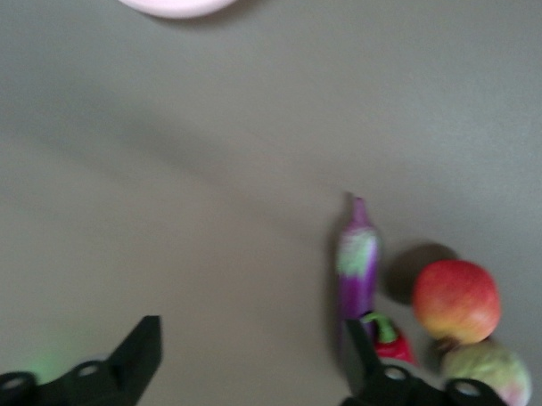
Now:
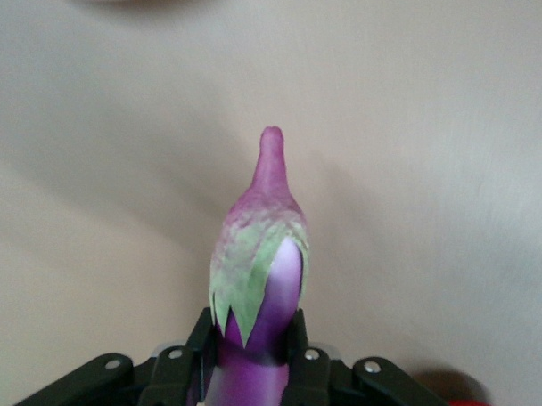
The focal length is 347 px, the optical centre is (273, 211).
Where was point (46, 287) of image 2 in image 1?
[146, 223]
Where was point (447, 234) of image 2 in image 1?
[415, 145]
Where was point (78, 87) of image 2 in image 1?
[164, 77]
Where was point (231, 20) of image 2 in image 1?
[263, 22]
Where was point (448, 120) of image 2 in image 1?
[407, 70]
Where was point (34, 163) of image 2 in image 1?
[135, 133]
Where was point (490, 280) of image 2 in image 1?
[448, 173]
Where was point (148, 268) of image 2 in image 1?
[218, 198]
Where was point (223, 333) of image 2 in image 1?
moved
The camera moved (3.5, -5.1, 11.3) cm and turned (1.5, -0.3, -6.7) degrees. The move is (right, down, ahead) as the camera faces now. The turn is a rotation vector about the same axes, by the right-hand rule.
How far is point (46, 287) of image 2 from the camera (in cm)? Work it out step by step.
In image 1: (146, 223)
Lens distortion: small
With the camera's turn undone = (146, 223) rotated by (-1.5, 0.3, 6.7) degrees = (147, 217)
Parallax in x = 147 − 46 = 101 px
Pixels from centre = 147 − 273 = -126 px
Depth = (focal length × move right − pixels from centre × move ahead) / parallax = (347 × 3.5 − (-126) × 11.3) / 101 = (1214.5 − (-1423.8)) / 101 = 2638.3 / 101 = 26.1 cm
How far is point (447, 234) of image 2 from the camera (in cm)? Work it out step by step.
In image 1: (415, 145)
Lens distortion: small
With the camera's turn undone = (415, 145) rotated by (-1.5, 0.3, 6.7) degrees = (423, 171)
Parallax in y = 171 − 234 = -63 px
Pixels from centre = 171 − 211 = -40 px
Depth = (focal length × move down − pixels from centre × move ahead) / parallax = (347 × (-5.1) − (-40) × 11.3) / (-63) = (-1769.7 − (-452)) / (-63) = -1317.7 / (-63) = 20.9 cm
